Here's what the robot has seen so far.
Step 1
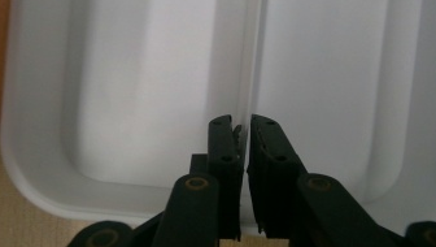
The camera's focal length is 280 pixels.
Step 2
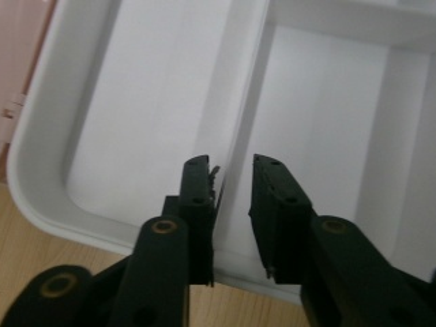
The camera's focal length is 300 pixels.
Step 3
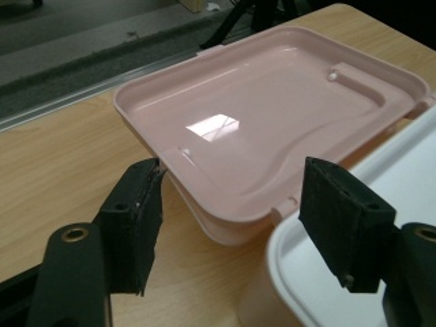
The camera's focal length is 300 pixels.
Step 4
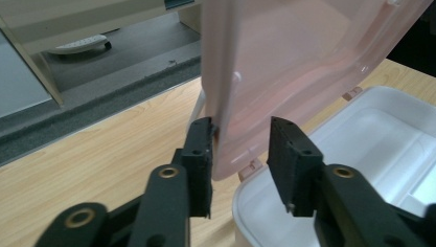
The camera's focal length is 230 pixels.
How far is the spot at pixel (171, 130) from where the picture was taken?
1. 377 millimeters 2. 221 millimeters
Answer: 1. 377 millimeters
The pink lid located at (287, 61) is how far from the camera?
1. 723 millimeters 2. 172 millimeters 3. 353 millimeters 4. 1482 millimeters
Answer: 2. 172 millimeters
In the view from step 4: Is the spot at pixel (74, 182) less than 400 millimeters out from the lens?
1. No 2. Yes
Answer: 2. Yes
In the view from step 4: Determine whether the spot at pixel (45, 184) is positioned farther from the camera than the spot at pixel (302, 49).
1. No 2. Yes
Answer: 2. Yes
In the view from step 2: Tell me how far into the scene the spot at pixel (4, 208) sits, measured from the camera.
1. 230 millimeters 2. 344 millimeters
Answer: 1. 230 millimeters
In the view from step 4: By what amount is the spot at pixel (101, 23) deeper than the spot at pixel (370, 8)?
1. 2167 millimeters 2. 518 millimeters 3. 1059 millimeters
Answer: 3. 1059 millimeters
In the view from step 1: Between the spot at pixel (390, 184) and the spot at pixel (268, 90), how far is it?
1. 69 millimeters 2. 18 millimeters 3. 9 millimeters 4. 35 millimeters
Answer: 1. 69 millimeters
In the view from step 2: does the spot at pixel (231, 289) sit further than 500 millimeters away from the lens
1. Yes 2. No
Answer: 2. No
